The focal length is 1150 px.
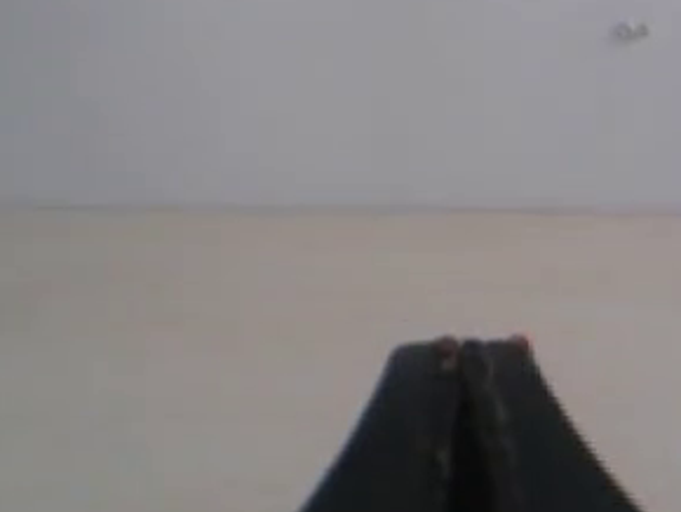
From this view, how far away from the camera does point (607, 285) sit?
0.65 metres

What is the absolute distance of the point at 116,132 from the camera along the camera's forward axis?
718mm

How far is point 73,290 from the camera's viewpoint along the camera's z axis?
654 millimetres

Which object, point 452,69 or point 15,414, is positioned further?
point 452,69

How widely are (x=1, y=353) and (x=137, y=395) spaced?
8.2cm

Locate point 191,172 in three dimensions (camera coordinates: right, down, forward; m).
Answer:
(-0.093, -0.052, 0.730)

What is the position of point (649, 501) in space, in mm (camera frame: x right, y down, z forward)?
(128, 101, 485)

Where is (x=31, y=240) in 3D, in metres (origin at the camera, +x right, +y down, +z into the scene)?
(-0.182, -0.011, 0.711)

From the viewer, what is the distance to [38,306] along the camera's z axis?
639 mm

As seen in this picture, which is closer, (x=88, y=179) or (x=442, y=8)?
(x=442, y=8)

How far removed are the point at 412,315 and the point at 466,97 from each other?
0.15 meters

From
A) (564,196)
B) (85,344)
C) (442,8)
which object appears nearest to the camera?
(85,344)

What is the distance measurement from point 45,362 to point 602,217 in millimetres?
348

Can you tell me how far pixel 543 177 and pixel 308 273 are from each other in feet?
0.55

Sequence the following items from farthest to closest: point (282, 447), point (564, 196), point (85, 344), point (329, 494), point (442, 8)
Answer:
1. point (564, 196)
2. point (442, 8)
3. point (85, 344)
4. point (282, 447)
5. point (329, 494)

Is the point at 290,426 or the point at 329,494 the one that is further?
the point at 290,426

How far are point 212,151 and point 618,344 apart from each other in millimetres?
279

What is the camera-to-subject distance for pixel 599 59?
685mm

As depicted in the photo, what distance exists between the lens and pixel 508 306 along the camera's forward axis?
632 mm

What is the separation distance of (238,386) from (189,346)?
0.05 meters

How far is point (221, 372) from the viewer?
1.896 feet

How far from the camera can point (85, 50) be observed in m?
0.69

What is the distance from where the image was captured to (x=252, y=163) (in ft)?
2.38
